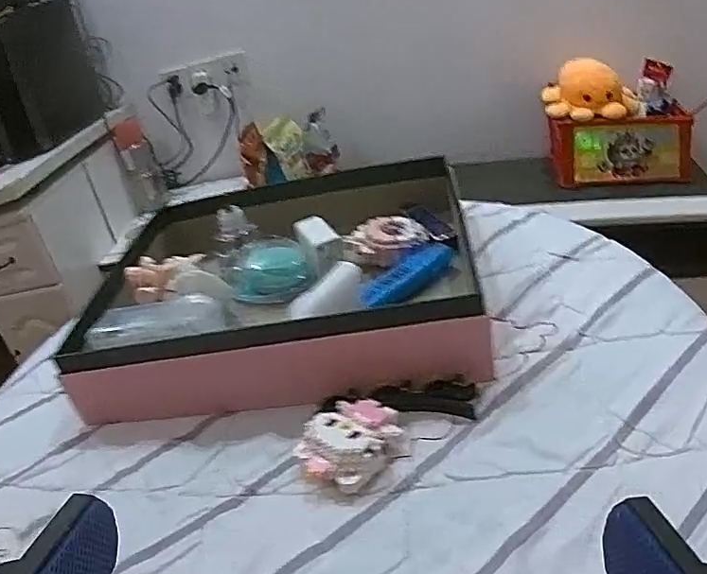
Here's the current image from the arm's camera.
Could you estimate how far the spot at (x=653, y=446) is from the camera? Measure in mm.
About 262 mm.

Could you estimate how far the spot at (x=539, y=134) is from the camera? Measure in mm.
About 1403 mm.

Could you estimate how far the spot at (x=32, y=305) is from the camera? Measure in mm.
About 1253 mm.

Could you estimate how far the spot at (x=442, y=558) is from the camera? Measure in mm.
About 239 mm.

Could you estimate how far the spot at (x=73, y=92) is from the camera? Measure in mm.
About 1331 mm.

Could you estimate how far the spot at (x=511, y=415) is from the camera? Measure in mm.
About 304 mm.

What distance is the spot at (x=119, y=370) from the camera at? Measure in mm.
About 346 mm.

